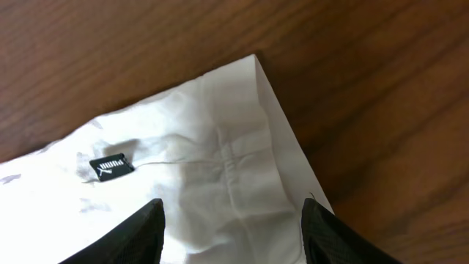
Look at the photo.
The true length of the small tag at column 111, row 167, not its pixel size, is 0.016 m.
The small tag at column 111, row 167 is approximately 0.011 m in width.
